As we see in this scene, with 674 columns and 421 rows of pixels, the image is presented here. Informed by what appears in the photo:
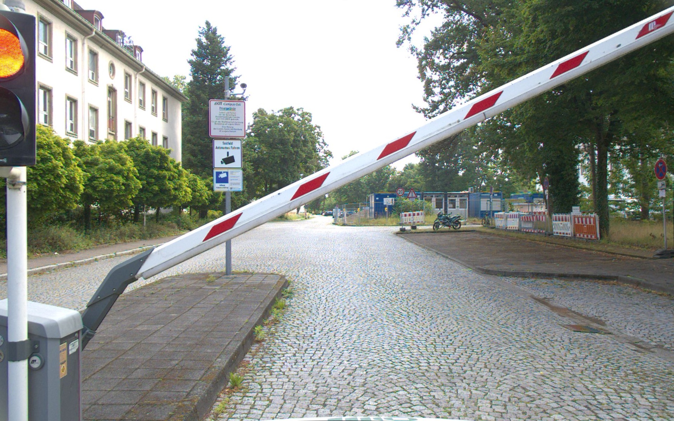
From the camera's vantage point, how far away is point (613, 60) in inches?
117

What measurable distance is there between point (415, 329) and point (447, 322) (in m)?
0.90

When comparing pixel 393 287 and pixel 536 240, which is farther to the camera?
pixel 536 240

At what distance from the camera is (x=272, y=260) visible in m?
17.1

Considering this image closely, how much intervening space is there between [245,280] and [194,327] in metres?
4.36

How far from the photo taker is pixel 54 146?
19.0 m

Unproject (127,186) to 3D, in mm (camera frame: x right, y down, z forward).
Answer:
(-9793, -912, 25785)

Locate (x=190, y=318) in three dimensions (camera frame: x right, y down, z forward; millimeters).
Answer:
(-1975, 1370, 7336)

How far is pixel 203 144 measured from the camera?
5121cm

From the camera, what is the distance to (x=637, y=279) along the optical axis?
12402mm

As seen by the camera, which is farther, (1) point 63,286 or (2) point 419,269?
(2) point 419,269

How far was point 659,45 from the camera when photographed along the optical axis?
9.64 ft

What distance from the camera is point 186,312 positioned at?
7.69 metres

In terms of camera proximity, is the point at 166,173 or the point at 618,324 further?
the point at 166,173

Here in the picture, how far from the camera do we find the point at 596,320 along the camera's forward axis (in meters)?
9.22

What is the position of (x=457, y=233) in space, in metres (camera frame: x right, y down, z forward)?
(7.42, 1.60, 36.46)

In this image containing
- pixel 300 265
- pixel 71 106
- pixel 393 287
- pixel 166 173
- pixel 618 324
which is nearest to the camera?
pixel 618 324

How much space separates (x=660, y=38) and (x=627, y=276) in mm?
11163

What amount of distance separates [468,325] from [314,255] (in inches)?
468

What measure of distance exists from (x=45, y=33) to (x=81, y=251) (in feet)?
71.4

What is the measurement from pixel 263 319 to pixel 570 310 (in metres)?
5.61

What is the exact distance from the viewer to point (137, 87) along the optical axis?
142 ft

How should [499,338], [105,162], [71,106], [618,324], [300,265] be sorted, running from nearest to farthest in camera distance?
1. [499,338]
2. [618,324]
3. [300,265]
4. [105,162]
5. [71,106]
